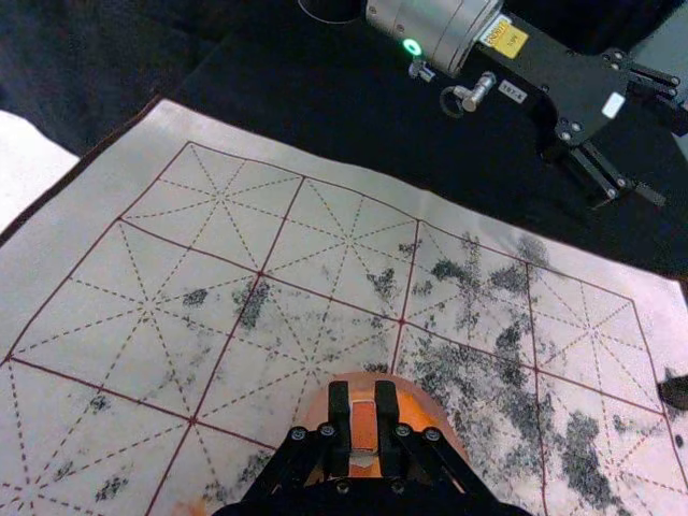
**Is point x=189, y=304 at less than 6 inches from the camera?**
No

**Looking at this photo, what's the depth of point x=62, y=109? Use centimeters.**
89.4

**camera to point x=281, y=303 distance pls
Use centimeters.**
26.9

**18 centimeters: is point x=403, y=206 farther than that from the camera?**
Yes

